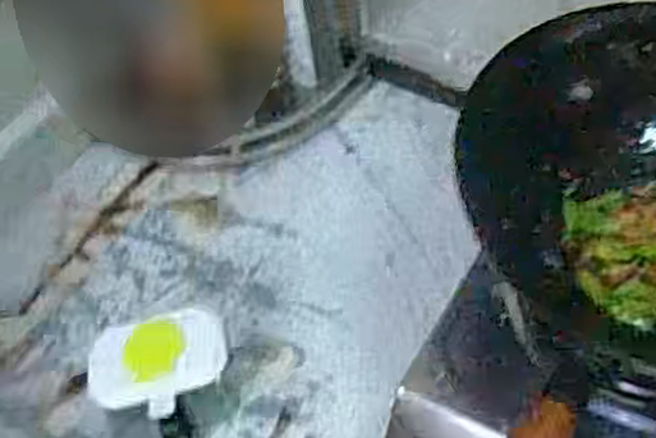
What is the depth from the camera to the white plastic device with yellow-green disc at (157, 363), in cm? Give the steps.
Edges: (87, 363), (227, 363)
Real span across the view ≈ 12.0 cm
Span in the image = 227 − 87 = 140 px
Focal length ≈ 850 px
Depth = focal length × real span / span in the image = 850 × 12.0 / 140 = 72.9 cm
